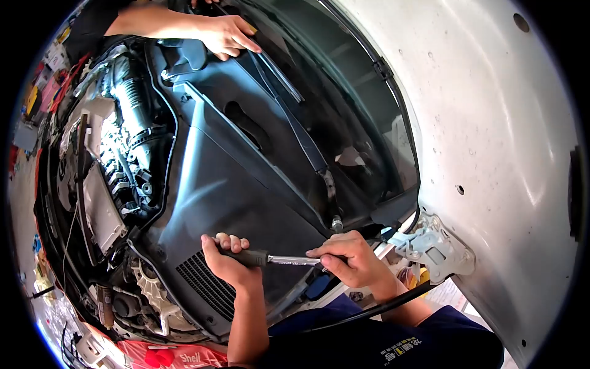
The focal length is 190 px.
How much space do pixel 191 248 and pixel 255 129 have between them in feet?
0.962

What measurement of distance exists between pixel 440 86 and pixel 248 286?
1.211ft

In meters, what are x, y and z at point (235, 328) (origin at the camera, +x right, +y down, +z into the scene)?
(-0.115, 0.262, 0.286)

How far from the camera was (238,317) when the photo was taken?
28.1 cm

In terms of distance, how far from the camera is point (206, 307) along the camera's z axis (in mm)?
377

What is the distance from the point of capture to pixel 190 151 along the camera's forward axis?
1.173ft

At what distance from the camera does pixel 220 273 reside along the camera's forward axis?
267 millimetres

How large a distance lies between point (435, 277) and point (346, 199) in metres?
0.287

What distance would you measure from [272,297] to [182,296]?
9.15 inches

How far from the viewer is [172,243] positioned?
1.132 feet

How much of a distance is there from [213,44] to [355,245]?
508mm

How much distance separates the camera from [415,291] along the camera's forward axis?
0.775 feet

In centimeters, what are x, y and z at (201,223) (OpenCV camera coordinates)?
(-18.8, 5.9, 34.6)

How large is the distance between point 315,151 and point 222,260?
26.5cm

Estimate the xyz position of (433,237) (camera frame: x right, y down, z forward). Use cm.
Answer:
(26.1, 8.2, 27.7)

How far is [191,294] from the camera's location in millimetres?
365

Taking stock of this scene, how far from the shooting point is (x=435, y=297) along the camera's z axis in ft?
4.798

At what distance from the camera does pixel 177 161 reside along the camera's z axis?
35.8 cm
